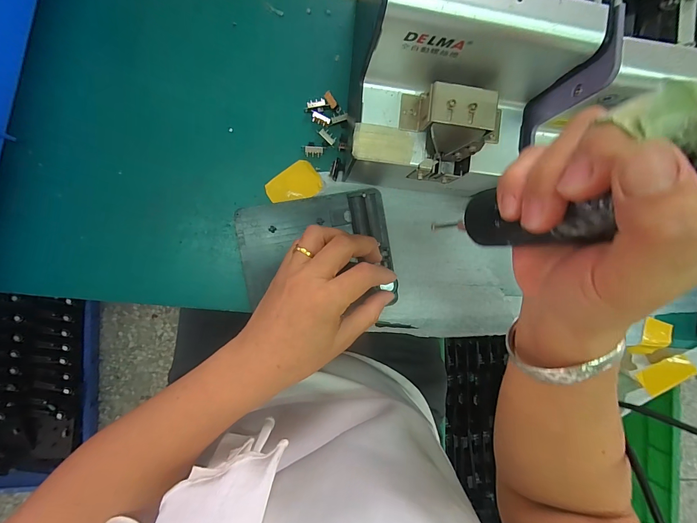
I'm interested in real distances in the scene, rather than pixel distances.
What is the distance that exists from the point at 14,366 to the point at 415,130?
115.4cm

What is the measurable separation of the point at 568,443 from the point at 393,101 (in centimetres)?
26.2

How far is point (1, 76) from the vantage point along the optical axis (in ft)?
0.810

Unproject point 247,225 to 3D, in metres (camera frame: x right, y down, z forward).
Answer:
(-0.090, -0.032, 0.290)

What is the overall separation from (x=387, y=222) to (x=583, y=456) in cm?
22.6

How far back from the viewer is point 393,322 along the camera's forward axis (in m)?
0.314

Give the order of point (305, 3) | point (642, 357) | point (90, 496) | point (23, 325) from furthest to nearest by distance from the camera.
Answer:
1. point (23, 325)
2. point (642, 357)
3. point (305, 3)
4. point (90, 496)

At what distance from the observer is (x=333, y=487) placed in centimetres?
20.1

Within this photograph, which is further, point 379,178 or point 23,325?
point 23,325

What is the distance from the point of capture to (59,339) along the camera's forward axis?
86.4cm

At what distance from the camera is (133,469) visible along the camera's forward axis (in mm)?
230

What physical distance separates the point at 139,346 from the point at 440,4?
112.5cm

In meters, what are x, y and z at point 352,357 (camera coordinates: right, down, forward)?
(0.006, 0.133, 0.452)

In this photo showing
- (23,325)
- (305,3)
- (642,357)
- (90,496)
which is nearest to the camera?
(90,496)

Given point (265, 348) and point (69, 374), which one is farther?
point (69, 374)

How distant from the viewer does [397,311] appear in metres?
0.314

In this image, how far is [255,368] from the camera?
0.771 feet

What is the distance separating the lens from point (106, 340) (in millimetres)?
967

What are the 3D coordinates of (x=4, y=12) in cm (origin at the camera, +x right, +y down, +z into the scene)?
(-24.8, -18.0, 23.6)

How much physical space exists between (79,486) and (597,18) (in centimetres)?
43.9

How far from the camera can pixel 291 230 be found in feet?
0.976

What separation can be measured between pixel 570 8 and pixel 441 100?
75 mm

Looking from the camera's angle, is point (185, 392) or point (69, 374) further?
point (69, 374)
